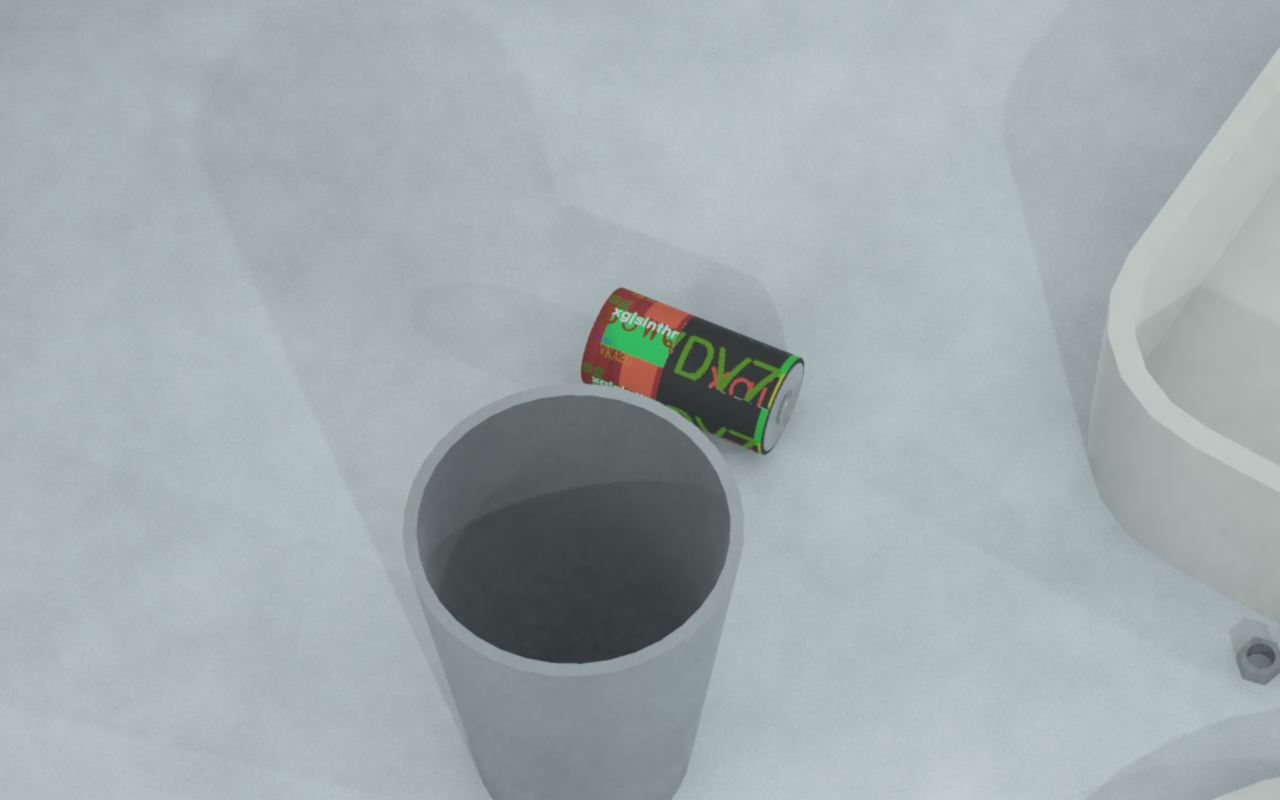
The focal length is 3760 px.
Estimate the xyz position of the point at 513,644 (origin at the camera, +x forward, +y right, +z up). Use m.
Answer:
(0.892, -0.030, -0.058)

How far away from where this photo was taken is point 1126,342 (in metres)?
0.892

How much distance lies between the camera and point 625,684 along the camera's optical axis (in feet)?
2.626

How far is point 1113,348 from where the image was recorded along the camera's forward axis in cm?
89.1

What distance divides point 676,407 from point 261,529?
0.351 ft

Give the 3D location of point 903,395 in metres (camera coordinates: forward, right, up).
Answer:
(0.949, 0.067, 0.001)

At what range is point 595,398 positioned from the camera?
32.71 inches

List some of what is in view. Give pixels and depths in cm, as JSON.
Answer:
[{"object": "cup", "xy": [576, 579], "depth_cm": 88.2}]

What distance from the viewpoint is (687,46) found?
39.78 inches

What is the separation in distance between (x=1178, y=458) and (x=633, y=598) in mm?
132

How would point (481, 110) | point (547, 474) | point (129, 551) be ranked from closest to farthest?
point (547, 474), point (129, 551), point (481, 110)

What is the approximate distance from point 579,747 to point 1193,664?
0.546 ft

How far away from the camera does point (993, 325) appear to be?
0.960 meters

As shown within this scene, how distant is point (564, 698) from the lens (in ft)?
2.634

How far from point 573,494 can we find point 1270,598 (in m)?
0.176

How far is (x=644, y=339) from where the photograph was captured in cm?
92.8

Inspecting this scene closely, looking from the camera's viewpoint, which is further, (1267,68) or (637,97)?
(637,97)

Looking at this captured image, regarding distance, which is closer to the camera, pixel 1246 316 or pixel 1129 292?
pixel 1129 292
